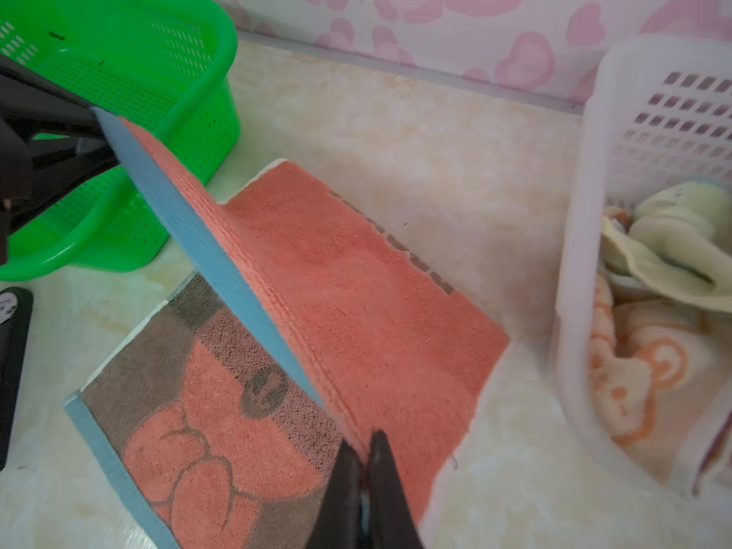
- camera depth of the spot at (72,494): 24cm
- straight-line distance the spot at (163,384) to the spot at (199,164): 19cm
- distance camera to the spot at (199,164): 29cm
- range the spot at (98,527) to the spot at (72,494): 3cm
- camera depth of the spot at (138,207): 24cm
